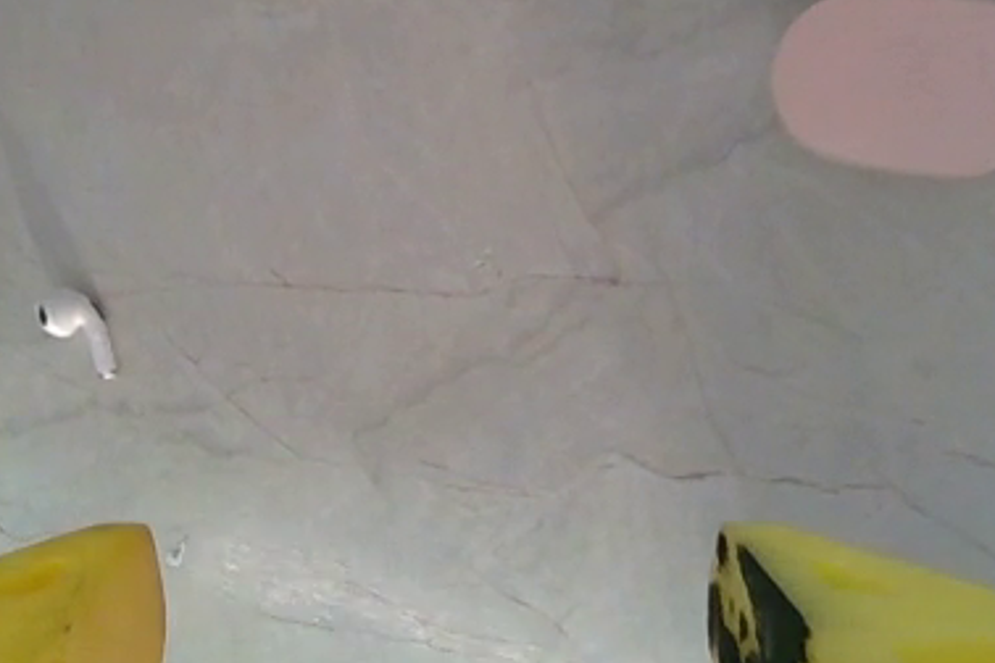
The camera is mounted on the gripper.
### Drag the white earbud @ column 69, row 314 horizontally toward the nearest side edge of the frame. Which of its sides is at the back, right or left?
Right

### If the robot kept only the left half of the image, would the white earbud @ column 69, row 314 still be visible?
Yes

